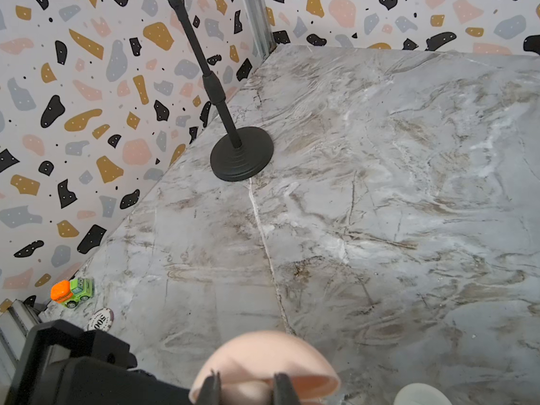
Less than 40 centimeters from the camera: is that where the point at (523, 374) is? Yes.
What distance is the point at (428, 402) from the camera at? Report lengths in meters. 0.282 meters from the camera.
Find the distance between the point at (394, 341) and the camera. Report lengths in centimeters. It's about 33.5 centimeters away.
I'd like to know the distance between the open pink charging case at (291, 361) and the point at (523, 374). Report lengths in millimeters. approx 303 millimeters
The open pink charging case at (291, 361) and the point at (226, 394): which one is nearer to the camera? the point at (226, 394)
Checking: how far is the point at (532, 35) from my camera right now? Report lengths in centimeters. About 53.4 centimeters.
